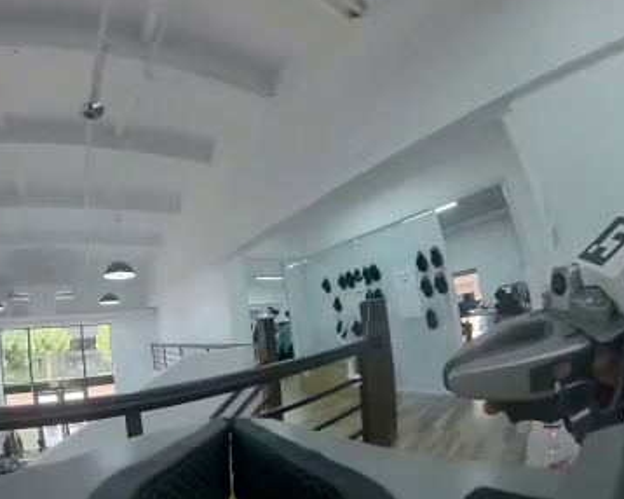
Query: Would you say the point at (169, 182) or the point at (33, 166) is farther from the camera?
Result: point at (169, 182)
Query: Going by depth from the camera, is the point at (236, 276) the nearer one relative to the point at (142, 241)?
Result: yep
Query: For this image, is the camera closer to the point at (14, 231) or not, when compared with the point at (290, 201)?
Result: nope
